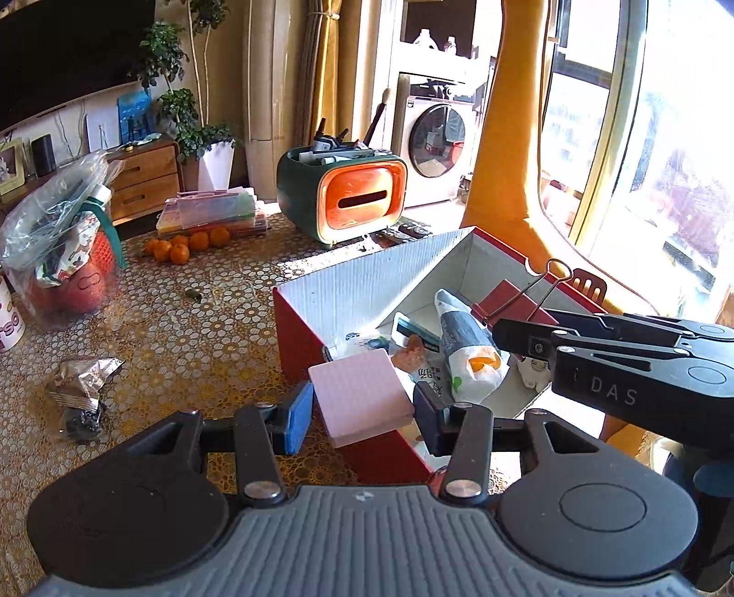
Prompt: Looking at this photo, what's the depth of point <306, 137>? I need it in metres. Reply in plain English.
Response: That's 1.517 metres.

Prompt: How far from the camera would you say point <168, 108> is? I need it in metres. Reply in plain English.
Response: Maybe 1.305 metres.

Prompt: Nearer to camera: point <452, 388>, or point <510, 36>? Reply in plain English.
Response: Pretty sure it's point <452, 388>.

